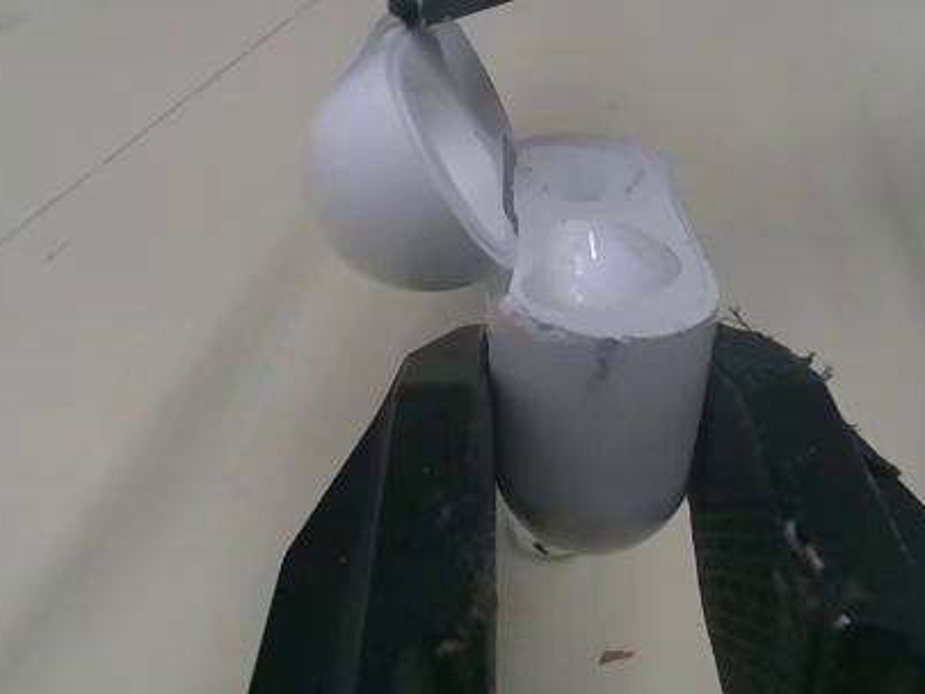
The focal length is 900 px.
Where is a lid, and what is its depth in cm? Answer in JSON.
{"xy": [409, 131], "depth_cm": 7.6}
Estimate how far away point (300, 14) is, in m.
0.476
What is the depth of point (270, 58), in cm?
42.9
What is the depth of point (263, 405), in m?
0.235
